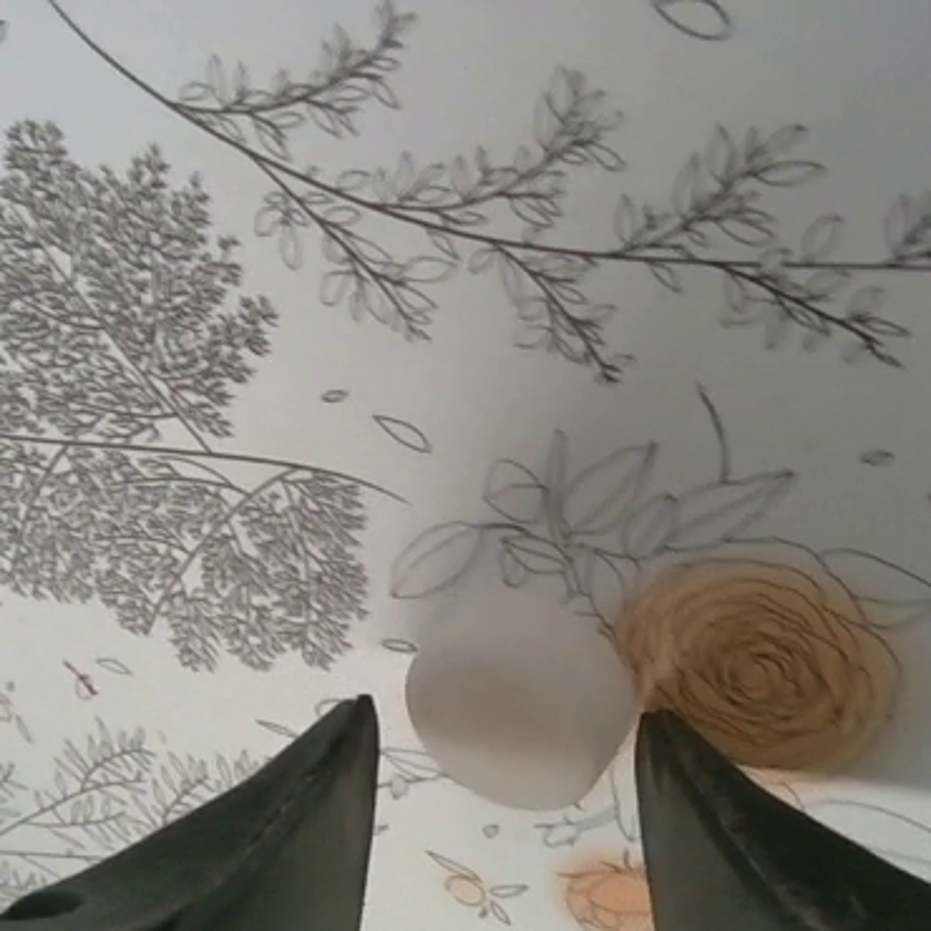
[INFO] depth at the small white bottle cap: 14.0 cm
